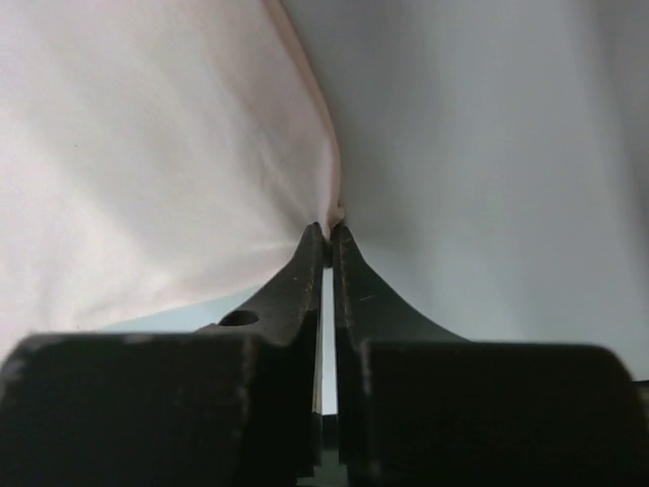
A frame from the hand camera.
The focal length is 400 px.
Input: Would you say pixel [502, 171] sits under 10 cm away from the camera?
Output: no
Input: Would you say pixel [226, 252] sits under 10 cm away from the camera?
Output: no
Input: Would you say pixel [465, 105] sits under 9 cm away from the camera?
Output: no
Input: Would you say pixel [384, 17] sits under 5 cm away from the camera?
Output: no
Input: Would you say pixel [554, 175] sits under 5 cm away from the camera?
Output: no
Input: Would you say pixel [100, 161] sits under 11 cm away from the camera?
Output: no
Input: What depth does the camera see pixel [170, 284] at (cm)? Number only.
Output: 18.9
